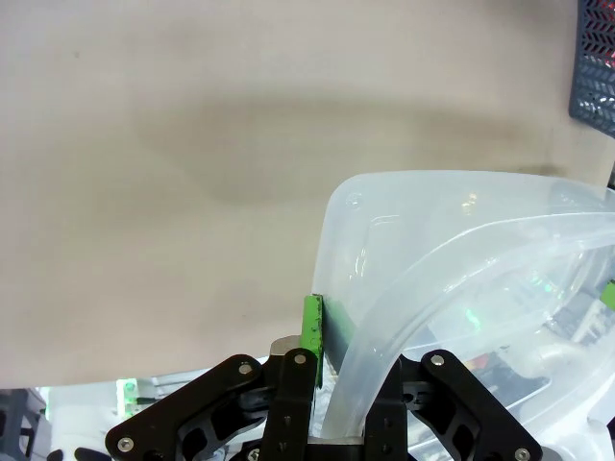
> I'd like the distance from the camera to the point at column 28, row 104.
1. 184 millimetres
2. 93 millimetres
1
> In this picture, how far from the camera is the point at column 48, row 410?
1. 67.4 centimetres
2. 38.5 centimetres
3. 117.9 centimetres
2
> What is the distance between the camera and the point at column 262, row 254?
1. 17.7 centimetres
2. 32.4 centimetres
2
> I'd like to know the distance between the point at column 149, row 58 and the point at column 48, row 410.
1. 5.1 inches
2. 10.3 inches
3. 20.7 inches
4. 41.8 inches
3
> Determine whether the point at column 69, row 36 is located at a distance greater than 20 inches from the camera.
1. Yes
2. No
2
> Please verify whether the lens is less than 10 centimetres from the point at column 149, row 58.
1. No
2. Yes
1
